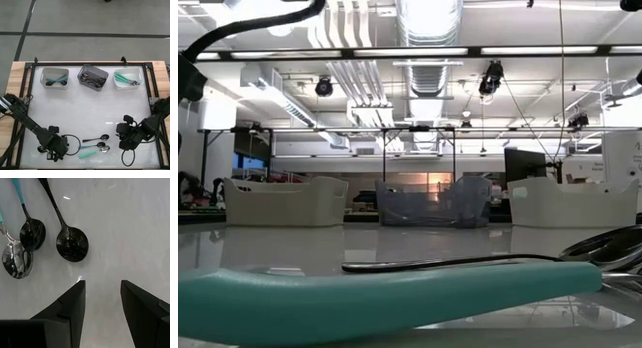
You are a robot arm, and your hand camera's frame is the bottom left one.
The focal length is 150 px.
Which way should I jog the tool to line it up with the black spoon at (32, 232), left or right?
For the black spoon at (32, 232), it's left.
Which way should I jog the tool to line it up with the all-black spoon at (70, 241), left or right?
For the all-black spoon at (70, 241), it's left.
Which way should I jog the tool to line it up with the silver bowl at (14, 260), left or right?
For the silver bowl at (14, 260), it's left.
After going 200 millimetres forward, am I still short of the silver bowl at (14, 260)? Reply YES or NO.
NO
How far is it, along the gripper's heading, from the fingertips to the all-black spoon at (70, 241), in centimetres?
8 centimetres ahead.
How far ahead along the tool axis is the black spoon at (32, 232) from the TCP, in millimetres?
About 88 millimetres, forward only.
